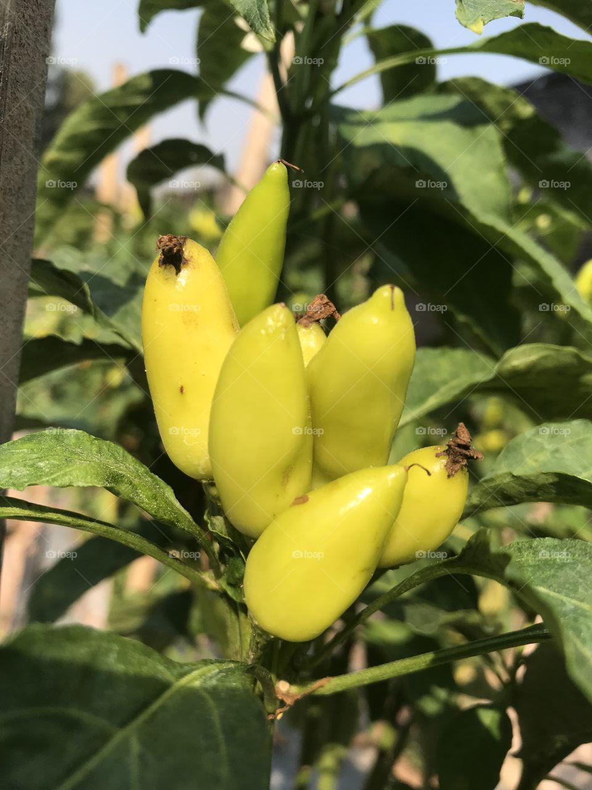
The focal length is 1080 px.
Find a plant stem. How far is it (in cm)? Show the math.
Pixel: (428, 660)
Opposite edges: (293, 691), (549, 632)
Size in pixels = √((549 − 293)² + (691 − 632)²) = 263 px
True size ≈ 4.8 cm
Depth = focal length × true size ÷ size in pixels = 1080 × 4.8 ÷ 263 = 19.7 cm
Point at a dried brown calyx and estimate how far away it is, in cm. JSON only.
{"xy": [459, 450], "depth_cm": 18.3}
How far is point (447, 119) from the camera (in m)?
0.286
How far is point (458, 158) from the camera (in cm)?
28.0
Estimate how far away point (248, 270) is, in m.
0.197
